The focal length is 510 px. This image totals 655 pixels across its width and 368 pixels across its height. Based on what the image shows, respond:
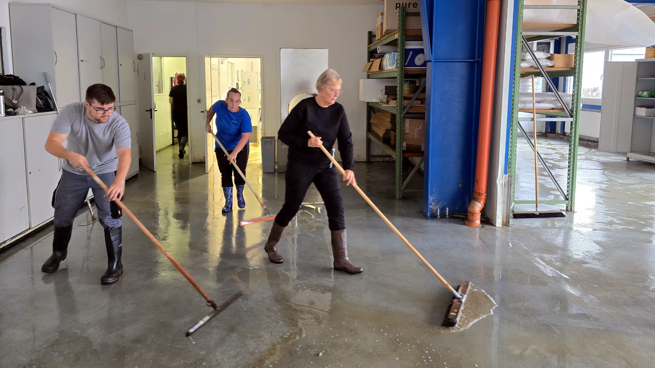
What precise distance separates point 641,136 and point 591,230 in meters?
6.29

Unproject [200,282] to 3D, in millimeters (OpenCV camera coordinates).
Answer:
(-1007, 783, 4039)

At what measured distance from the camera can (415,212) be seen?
6285 millimetres

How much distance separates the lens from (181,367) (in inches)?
111

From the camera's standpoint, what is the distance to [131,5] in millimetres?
9617

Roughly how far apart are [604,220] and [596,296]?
2.46m

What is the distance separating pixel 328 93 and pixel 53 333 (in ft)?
8.00

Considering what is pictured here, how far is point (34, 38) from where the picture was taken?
19.5ft

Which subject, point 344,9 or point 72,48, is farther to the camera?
point 344,9

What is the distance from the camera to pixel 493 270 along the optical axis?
14.2ft

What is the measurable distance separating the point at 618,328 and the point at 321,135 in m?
2.42

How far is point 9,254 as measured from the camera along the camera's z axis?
15.4 feet

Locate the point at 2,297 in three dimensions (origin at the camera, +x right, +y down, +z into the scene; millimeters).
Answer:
(-2369, 832, 3715)

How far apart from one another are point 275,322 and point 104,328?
108cm

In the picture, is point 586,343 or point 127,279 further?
point 127,279

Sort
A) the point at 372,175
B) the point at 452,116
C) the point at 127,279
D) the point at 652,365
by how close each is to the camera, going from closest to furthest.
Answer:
the point at 652,365
the point at 127,279
the point at 452,116
the point at 372,175

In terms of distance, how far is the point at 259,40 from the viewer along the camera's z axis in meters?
10.0

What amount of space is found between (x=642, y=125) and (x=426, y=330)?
31.1 ft

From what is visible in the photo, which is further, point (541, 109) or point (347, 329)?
point (541, 109)

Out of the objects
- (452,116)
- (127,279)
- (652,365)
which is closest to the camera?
(652,365)

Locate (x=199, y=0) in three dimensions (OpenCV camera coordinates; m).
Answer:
(-2.43, -3.48, 9.66)

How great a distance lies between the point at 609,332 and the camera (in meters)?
3.22

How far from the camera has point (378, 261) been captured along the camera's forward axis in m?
4.55
